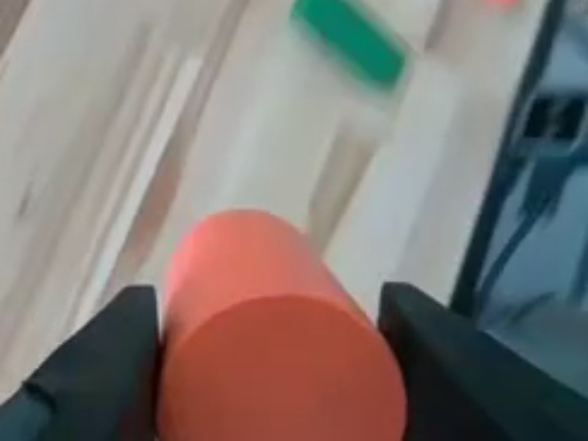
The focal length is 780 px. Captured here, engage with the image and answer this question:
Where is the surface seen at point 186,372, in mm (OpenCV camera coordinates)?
(-12, 17, 87)

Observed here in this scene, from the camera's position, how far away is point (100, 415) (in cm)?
6.9

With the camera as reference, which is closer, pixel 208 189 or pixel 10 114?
pixel 10 114

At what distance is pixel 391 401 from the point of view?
91 mm

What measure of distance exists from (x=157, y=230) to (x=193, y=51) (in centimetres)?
8.9

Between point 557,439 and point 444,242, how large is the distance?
44.3cm

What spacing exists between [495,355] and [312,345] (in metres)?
0.020

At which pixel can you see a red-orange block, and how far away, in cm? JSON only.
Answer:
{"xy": [280, 403], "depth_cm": 8.9}

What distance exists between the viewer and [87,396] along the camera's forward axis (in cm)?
7.2

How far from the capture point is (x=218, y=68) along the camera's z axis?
387mm

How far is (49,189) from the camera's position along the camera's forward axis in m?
0.333

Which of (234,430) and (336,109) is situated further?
(336,109)

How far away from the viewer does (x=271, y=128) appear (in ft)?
1.351

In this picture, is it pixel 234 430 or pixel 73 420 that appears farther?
pixel 234 430

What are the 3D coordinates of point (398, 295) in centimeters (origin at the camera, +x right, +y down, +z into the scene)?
(1.3, 1.0, 10.5)

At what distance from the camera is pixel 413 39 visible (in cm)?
47.8

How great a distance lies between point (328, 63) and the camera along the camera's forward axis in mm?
435
